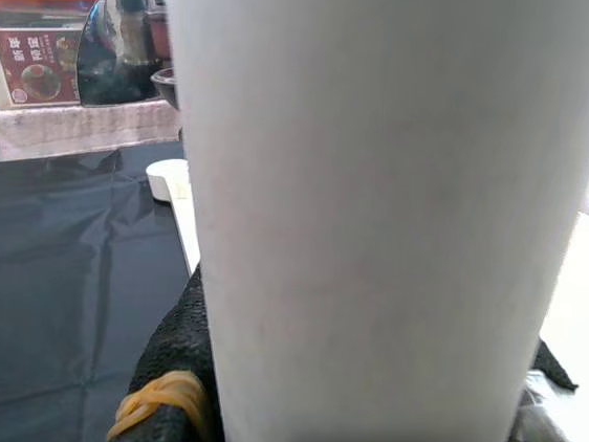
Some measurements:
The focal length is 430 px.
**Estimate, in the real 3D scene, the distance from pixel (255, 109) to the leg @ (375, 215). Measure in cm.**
I get 1.8 cm.

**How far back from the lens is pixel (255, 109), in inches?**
Roughly 1.8 in.

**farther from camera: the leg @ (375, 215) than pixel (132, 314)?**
No.

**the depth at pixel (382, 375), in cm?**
Roughly 5.7 cm.

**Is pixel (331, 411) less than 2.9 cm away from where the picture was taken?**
No.

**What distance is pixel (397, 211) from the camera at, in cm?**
About 4.7 cm from the camera.

